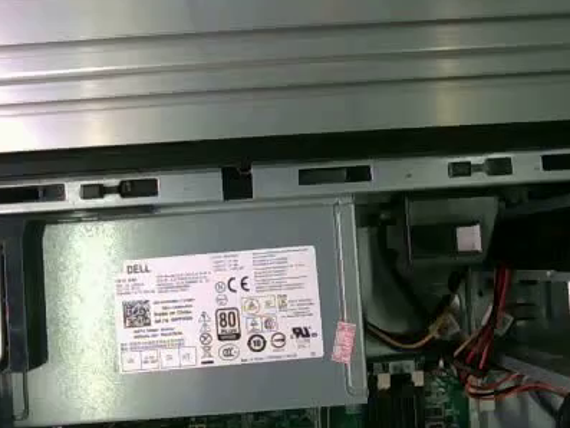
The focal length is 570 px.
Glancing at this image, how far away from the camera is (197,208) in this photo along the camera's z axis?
0.213 meters

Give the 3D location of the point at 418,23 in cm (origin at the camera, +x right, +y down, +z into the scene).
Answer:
(9.0, -12.9, 39.9)

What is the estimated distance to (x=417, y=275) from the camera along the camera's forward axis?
373mm

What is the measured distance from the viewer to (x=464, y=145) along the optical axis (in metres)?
0.215

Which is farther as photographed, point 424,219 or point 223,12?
point 223,12

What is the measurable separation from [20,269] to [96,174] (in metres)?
0.044

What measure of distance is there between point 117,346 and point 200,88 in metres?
0.220

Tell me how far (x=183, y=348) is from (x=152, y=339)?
12 millimetres

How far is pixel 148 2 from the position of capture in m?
0.385

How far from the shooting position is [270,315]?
0.214 metres

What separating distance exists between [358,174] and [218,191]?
0.052m

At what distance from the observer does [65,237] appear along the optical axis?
0.687 feet

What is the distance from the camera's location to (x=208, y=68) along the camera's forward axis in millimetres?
384

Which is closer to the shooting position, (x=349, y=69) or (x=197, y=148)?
(x=197, y=148)

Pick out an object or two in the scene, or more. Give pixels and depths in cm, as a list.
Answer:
- grey power-supply box (73, 322): 20.7 cm

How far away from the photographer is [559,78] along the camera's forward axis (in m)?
0.404

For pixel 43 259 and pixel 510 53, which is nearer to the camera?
pixel 43 259

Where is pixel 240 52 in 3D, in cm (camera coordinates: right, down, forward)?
(-3.0, -10.8, 38.7)
